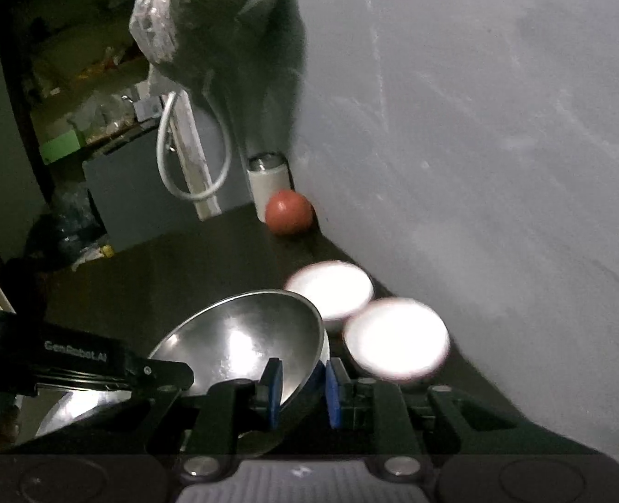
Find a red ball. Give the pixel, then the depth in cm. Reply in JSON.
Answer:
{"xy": [288, 212], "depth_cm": 49.8}

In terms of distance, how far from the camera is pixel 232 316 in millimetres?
211

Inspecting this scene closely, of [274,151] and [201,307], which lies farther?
[274,151]

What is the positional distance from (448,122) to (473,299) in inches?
5.61

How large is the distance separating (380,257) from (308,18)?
0.290 m

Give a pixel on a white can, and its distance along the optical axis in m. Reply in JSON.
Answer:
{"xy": [268, 180], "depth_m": 0.547}

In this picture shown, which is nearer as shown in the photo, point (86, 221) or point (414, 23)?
point (414, 23)

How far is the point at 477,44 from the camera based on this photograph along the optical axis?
16.5 cm

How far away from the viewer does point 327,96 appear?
1.185 feet

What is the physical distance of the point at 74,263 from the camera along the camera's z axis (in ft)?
4.941

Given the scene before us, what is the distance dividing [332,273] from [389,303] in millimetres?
84

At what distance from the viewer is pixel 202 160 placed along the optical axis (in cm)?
83.9

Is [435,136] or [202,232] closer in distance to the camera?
[435,136]

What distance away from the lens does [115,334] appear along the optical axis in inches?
15.30

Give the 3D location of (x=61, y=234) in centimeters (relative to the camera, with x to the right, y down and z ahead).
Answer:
(-129.9, -11.5, 145.6)

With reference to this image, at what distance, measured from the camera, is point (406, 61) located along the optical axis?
0.229 meters

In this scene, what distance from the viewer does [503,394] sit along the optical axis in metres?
0.239

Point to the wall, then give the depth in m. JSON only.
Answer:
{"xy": [506, 148], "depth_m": 0.182}

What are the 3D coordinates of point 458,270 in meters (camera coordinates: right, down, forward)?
(0.125, 0.015, 0.268)

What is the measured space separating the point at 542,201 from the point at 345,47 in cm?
23.0
